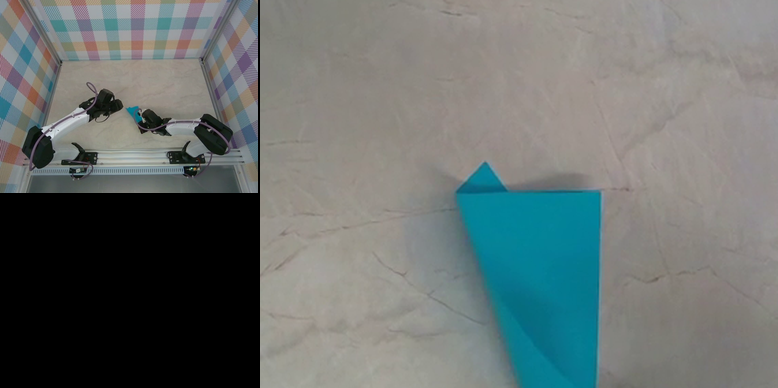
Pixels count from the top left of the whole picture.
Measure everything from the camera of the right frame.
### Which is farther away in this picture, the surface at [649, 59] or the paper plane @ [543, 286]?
The surface at [649, 59]

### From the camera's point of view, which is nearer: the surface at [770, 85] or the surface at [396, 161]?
The surface at [396, 161]

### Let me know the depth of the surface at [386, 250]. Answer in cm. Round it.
20 centimetres

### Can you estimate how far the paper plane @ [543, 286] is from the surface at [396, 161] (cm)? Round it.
9 centimetres

